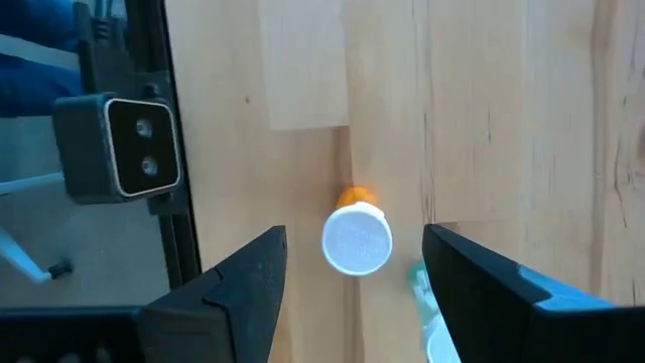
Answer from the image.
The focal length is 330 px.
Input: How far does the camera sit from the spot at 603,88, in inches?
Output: Approximately 6.3 in.
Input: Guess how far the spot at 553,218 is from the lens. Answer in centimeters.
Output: Around 17.4 cm.
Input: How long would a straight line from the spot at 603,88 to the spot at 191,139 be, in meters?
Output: Around 0.217 m.
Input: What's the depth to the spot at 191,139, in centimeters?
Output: Maybe 18.6 cm.
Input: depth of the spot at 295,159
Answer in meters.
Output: The spot at 295,159 sits about 0.182 m away.
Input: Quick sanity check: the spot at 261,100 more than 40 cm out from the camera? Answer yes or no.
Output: No.
